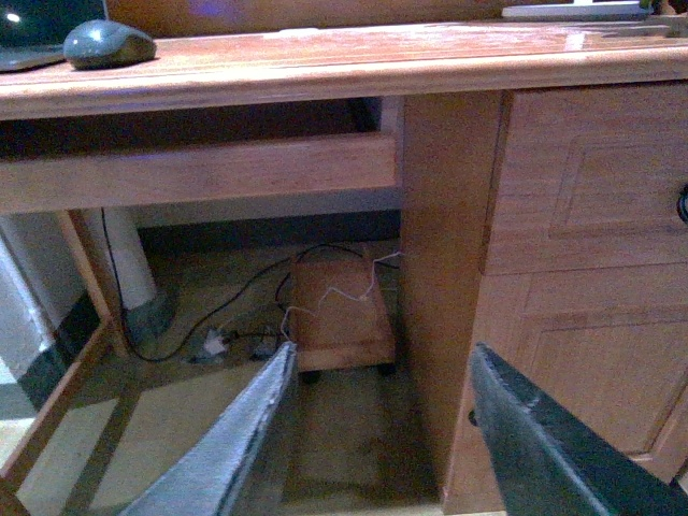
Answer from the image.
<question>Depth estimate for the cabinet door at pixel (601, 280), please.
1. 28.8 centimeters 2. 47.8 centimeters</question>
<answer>2</answer>
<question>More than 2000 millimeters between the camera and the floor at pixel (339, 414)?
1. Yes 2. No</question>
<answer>2</answer>
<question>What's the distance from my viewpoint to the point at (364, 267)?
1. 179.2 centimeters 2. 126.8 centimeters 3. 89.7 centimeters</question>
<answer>2</answer>
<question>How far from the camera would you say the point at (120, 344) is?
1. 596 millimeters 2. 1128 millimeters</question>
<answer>2</answer>
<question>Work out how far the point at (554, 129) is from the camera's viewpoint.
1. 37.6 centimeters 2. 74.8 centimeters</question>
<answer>1</answer>
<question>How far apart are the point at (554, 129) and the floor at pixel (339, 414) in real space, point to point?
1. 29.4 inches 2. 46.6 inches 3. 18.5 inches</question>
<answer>1</answer>
